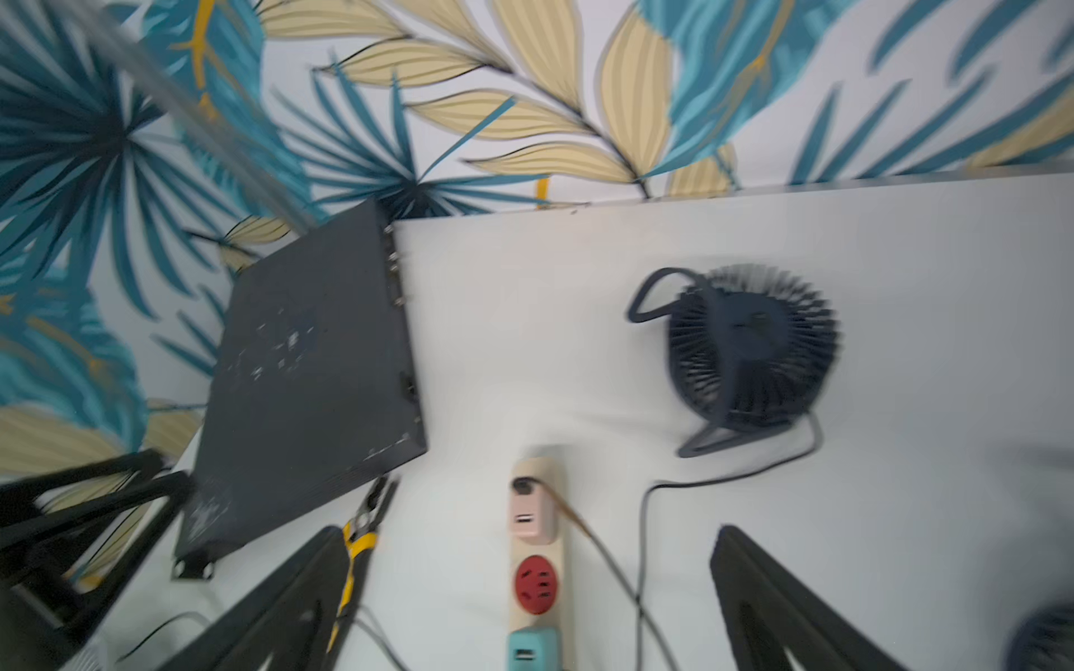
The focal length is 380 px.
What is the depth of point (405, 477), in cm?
41.8
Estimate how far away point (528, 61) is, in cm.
43.1
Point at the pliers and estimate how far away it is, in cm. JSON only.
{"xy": [359, 529], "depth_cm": 38.8}
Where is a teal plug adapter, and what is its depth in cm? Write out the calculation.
Location: (535, 641)
Edge pixels: (508, 648), (560, 648)
Apparent size = 560 - 508 = 52 px
Actual size: about 3.7 cm
Depth = focal length * actual size / apparent size = 380 * 3.7 / 52 = 27.0 cm
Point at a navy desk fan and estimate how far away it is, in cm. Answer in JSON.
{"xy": [751, 325], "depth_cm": 31.3}
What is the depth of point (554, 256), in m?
0.517
